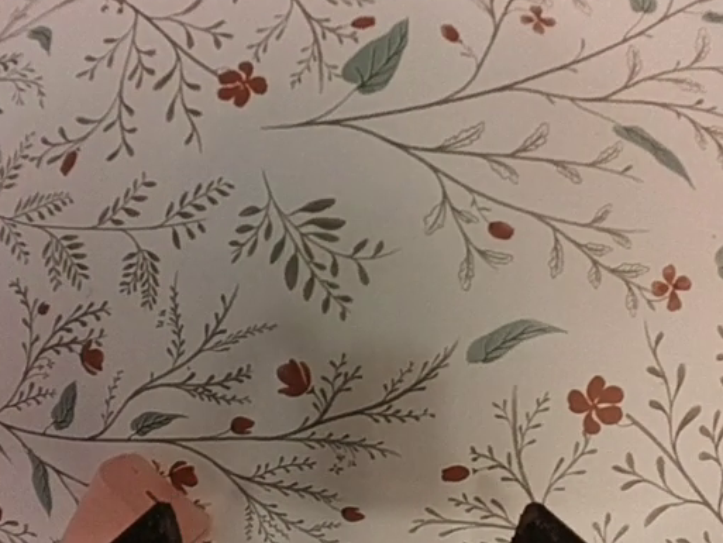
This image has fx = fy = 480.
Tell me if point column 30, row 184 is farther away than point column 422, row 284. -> Yes.
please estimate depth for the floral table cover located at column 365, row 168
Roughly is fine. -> 15 centimeters.
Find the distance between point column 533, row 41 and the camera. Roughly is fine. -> 15 centimeters.
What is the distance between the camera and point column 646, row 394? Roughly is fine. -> 14 centimeters.
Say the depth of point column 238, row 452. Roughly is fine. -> 15 centimeters.
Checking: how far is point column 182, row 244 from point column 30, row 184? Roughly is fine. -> 9 centimeters.
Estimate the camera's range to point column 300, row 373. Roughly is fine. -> 15 centimeters.
